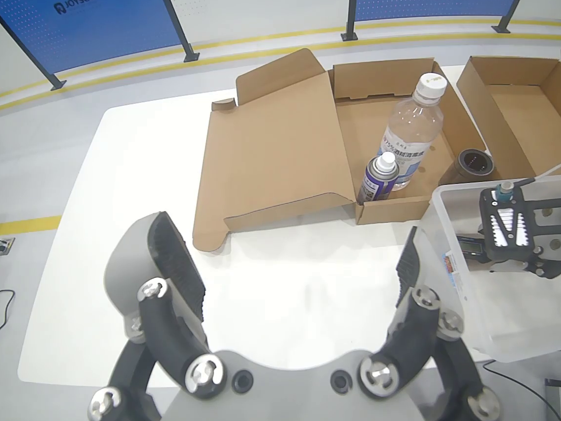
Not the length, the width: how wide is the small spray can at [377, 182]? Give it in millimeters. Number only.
42
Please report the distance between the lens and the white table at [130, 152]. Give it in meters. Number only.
0.506
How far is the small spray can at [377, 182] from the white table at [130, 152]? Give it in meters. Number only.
0.519
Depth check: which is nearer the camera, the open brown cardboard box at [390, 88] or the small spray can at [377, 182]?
small spray can
